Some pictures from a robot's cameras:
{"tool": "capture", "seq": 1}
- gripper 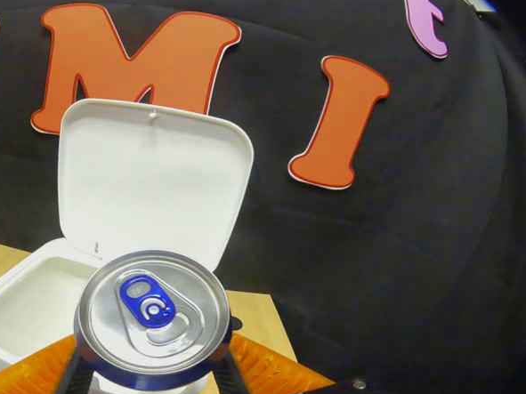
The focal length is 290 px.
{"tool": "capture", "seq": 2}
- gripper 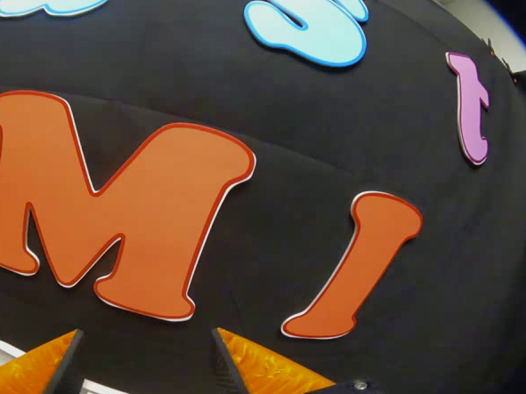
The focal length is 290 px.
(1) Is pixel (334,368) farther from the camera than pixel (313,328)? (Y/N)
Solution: Y
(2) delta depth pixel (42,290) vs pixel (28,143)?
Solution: 5.4 cm
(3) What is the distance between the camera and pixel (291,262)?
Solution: 38.4 cm
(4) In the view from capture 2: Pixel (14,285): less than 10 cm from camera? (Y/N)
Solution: N
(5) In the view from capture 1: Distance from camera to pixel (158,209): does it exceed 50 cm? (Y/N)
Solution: N
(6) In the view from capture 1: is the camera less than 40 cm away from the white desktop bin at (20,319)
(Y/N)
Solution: Y
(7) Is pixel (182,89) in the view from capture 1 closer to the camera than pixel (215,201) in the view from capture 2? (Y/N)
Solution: N
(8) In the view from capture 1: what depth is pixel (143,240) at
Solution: 28.9 cm
